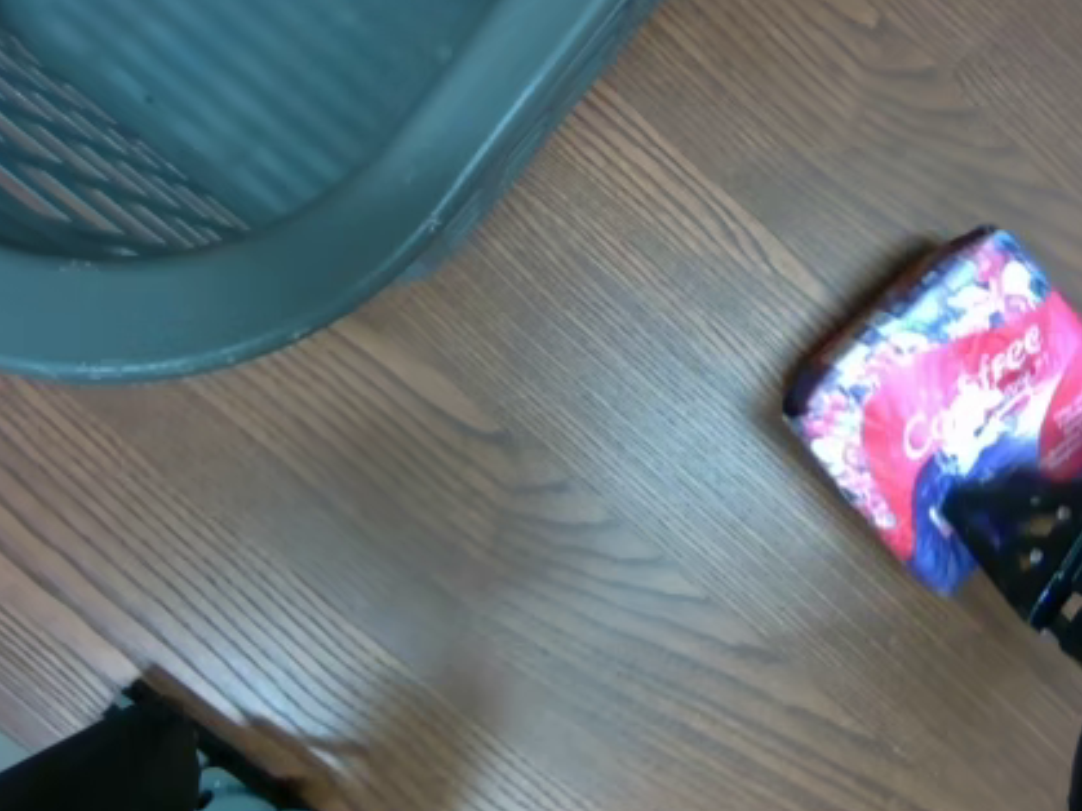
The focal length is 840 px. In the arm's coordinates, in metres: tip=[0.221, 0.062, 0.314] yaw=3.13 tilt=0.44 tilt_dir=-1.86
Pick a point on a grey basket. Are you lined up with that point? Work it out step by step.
Grey basket: at (287, 140)
Spot straight below the gripper: (533, 494)
Offset right in the image: about -0.117 m
Offset up in the image: about 0.168 m
Image right, in the arm's axes = (cos(yaw), sin(yaw)) = (cos(3.13), sin(3.13)) = (-1.000, 0.012)
Image up, in the arm's axes = (-sin(yaw), cos(yaw)) = (-0.012, -1.000)
Move = offset right * image right + offset up * image up = -0.117 * (-1.000, 0.012) + 0.168 * (-0.012, -1.000) = (0.115, -0.169) m
Target = tip + move = (0.221, 0.062) + (0.115, -0.169) = (0.336, -0.107) m
Length of the move = sqrt(0.115^2 + (-0.169)^2) = 0.204 m
Lined up (within 0.02 m)? 0.204 >= 0.02, so no
